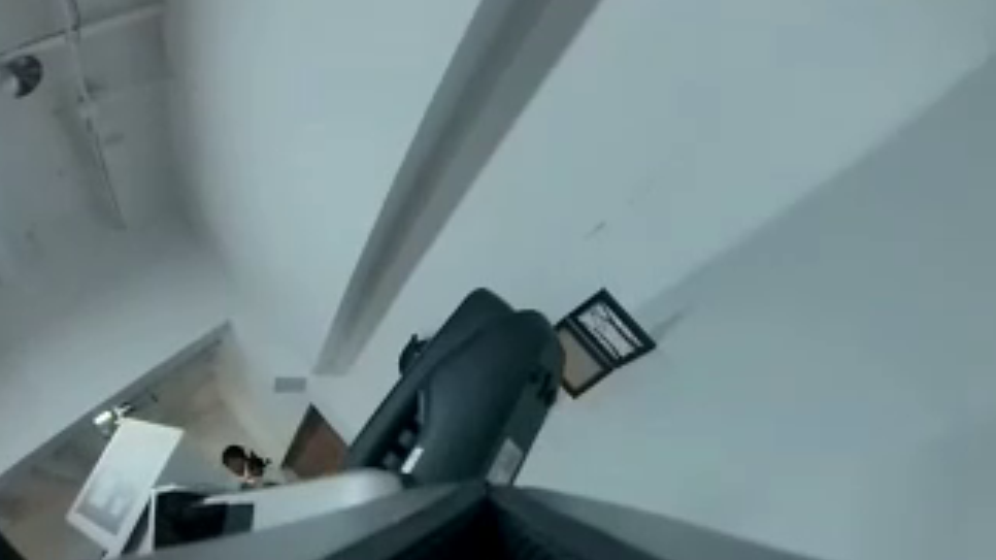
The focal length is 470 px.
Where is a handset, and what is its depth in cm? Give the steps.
Location: (462, 382)
Endpoints: (403, 367), (533, 438)
Size in the image = sqrt((533 - 403)^2 + (438 - 367)^2) = 148 px
Physical size: about 6.5 cm
Distance = focal length * physical size / size in the image = 470 * 6.5 / 148 = 20.6 cm
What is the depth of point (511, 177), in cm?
116.0
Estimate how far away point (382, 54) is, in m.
1.012
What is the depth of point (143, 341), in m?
2.246
